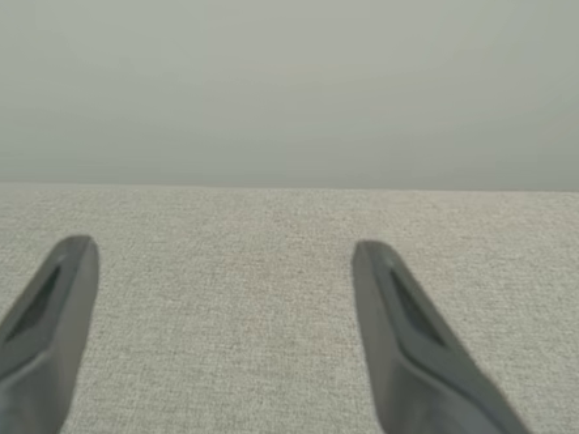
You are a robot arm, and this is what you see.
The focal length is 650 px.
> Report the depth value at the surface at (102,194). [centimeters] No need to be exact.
47
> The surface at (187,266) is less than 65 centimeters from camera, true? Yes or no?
yes
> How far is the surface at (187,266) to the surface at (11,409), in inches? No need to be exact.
12
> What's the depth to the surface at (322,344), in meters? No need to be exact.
0.32
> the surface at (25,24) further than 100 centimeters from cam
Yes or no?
no
